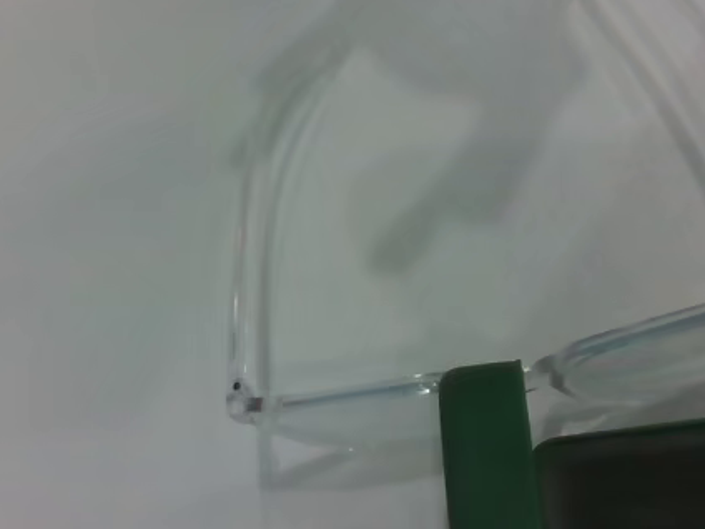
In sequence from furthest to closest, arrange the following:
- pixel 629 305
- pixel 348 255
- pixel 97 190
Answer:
pixel 97 190 > pixel 348 255 > pixel 629 305

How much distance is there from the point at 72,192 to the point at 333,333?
13.2 cm

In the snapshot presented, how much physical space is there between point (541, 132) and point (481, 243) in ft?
0.124

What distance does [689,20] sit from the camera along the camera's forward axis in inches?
11.80

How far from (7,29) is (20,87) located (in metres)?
0.036

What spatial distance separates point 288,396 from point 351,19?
0.442 feet

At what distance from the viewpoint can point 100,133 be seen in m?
0.383

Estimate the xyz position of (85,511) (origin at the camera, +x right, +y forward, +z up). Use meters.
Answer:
(-0.085, 0.318, -0.079)

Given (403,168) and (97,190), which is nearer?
(403,168)

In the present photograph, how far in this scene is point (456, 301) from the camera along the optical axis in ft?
0.964

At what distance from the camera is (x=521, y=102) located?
311 millimetres

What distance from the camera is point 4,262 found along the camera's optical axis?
37.8cm

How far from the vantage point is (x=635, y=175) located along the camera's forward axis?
11.31 inches

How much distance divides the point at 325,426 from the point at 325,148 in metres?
0.094

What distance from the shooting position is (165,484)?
0.310m

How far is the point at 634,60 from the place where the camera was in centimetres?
30.1

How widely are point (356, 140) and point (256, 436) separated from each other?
3.98 inches

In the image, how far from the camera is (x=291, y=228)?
328mm

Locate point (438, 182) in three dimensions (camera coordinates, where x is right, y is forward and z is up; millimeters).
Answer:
(26, 312, 25)

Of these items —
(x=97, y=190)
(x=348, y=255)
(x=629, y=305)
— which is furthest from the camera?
(x=97, y=190)

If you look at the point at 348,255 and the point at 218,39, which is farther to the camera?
the point at 218,39

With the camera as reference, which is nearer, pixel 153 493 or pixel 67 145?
pixel 153 493

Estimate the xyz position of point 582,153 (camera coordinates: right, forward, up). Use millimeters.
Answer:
(65, 296, 31)
